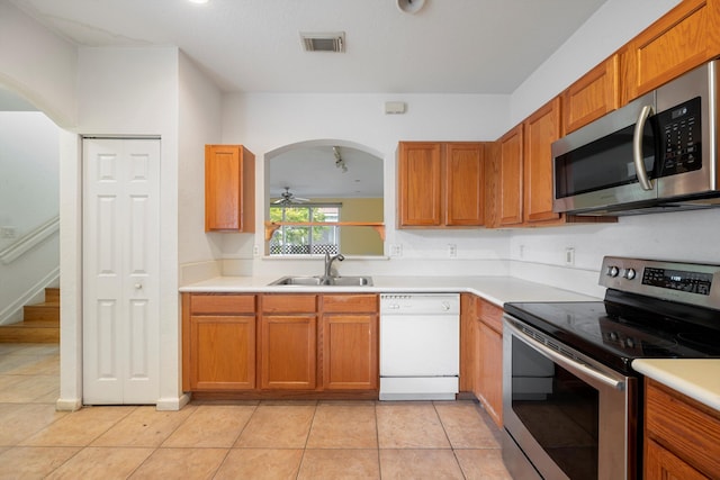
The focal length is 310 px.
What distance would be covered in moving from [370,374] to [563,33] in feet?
8.93

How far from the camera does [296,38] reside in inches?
85.4

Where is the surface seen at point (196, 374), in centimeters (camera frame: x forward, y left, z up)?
(232, 121, -100)

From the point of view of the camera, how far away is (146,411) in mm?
2223

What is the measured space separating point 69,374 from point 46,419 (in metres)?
0.28

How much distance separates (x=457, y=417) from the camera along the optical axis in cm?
217

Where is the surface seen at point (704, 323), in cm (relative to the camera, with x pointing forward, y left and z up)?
(115, -127, -31)

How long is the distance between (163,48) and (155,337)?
6.93 ft

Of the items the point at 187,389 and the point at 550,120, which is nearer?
the point at 550,120

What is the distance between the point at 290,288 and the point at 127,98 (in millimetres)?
1825

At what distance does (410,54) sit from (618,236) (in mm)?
1833

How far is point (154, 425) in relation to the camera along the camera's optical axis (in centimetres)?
208

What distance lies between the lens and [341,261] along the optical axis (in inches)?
117

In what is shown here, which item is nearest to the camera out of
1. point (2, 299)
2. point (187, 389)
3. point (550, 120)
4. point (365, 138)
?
point (550, 120)

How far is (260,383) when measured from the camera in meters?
2.33

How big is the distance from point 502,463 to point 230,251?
2.62m

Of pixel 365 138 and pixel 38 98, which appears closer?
pixel 38 98

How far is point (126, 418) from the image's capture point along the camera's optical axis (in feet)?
7.04

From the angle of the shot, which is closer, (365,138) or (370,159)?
(365,138)

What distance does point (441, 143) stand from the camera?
2.63 meters

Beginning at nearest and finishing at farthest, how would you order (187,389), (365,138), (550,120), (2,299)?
1. (550,120)
2. (187,389)
3. (365,138)
4. (2,299)

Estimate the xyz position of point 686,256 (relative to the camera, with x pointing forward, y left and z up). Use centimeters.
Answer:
(138, -145, -7)

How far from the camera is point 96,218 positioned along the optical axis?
7.47 ft
